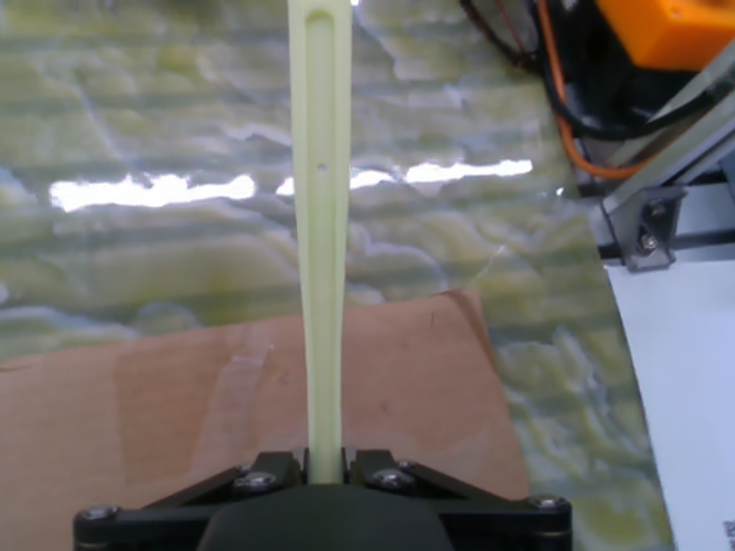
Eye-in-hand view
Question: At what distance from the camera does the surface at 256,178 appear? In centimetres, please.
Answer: Approx. 37.0 centimeters

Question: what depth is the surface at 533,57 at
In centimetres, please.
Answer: Approx. 43.4 centimeters

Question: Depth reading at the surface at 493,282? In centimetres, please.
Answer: Approx. 38.0 centimeters

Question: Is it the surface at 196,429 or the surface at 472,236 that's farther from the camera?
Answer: The surface at 472,236

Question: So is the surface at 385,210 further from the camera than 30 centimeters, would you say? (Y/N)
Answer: Y

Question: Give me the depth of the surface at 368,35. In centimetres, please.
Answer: Approx. 42.0 centimeters

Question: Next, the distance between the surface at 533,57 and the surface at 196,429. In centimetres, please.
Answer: Approx. 29.9 centimeters

